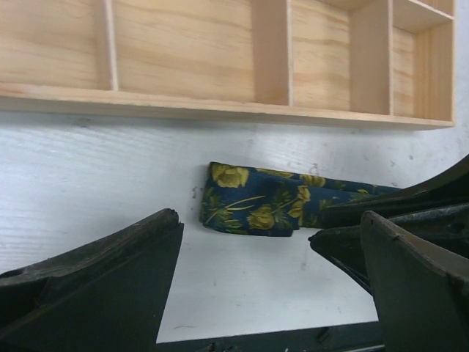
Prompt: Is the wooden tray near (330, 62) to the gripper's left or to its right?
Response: Pretty sure it's right.

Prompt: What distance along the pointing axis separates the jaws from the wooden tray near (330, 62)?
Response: About 7.5 in.

